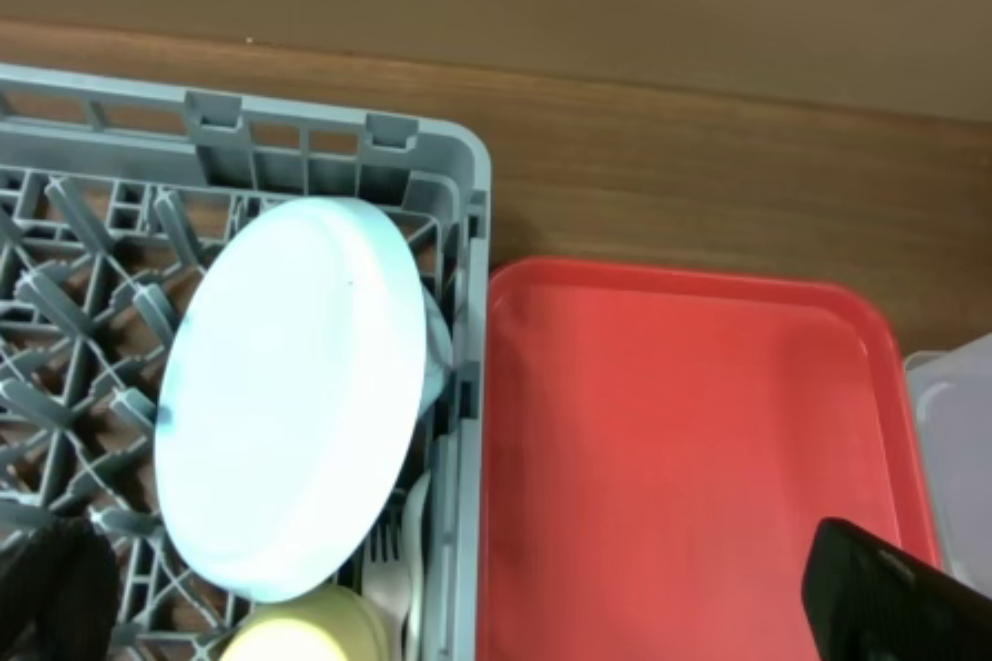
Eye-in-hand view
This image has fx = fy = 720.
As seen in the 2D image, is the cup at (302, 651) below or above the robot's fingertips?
The cup at (302, 651) appears below the robot's fingertips in the 2D image.
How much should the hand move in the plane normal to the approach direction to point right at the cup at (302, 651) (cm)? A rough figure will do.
Move 6 cm left and 18 cm down.
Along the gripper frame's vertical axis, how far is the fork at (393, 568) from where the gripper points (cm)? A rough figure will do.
Go 22 cm down.
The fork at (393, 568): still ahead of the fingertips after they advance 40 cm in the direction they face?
no
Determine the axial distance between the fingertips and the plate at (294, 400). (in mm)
Looks like 178 mm.
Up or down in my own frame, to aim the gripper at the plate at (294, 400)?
Move down.
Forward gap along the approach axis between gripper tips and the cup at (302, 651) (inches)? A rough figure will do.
5 in forward.
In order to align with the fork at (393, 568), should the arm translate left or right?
Left, judging by the image.
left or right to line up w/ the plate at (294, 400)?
Should be left.
